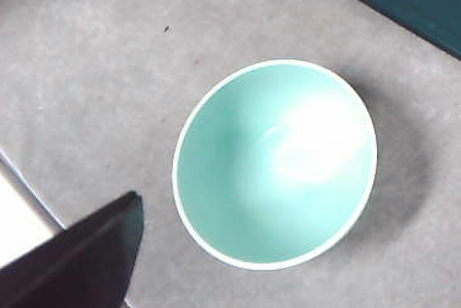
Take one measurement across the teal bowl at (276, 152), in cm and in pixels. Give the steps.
Physical size ≈ 11.9 cm
Edges: (274, 61), (274, 269)
Apparent size = 269 − 61 = 208 px
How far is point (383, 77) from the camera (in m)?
0.38
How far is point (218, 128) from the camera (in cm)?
35.1
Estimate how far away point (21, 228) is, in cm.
39.8
